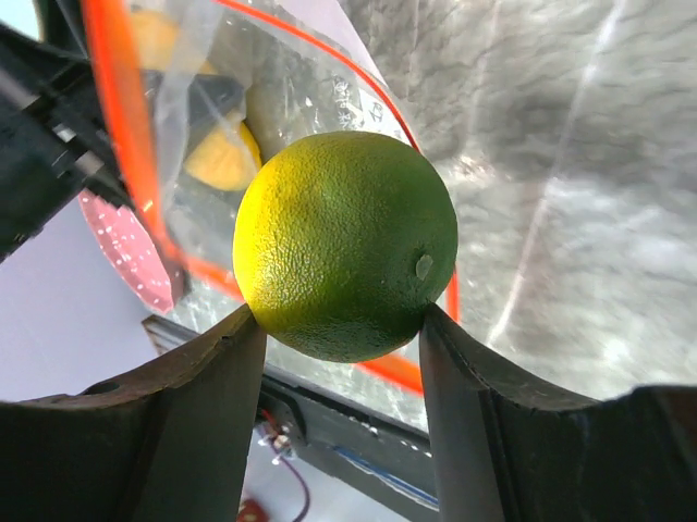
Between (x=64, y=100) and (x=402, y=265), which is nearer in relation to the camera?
(x=402, y=265)

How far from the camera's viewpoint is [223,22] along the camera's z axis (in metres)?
0.241

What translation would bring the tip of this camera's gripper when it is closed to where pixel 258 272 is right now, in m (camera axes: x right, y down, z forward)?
(-0.022, -0.015, -0.031)

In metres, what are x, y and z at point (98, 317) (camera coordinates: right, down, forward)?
(-0.405, 0.091, 0.665)

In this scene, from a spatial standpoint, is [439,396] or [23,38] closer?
[439,396]

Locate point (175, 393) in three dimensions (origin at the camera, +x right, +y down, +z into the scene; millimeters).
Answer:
(-32, 24, 75)

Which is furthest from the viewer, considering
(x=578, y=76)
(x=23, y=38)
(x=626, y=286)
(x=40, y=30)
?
(x=40, y=30)

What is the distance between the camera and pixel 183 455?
78 mm

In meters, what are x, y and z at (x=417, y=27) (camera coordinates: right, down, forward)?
(0.026, -0.100, 0.183)

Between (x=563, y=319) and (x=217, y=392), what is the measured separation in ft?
0.566

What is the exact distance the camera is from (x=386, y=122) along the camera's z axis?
0.712 feet

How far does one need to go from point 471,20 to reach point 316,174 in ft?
0.344

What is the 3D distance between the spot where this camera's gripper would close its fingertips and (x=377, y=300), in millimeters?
35

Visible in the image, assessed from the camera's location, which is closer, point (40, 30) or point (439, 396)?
point (439, 396)

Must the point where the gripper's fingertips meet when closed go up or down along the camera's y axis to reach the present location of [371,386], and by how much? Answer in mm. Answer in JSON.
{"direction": "down", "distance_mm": 87}

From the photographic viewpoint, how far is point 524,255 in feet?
0.667

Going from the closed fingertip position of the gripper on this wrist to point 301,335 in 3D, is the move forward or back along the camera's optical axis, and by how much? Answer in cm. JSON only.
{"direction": "back", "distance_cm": 2.6}

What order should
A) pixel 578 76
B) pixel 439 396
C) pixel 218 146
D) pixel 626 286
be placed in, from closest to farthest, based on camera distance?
pixel 439 396
pixel 578 76
pixel 626 286
pixel 218 146

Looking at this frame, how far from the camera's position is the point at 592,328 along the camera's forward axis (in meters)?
0.199

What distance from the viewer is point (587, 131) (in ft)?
0.527

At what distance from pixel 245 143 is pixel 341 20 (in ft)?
0.350

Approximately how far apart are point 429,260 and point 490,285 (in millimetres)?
114

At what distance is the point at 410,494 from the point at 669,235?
32.7cm

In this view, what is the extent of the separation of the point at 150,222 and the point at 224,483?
19.9cm

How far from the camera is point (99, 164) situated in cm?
21.4

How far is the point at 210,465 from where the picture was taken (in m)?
0.091

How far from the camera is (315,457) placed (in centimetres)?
49.9
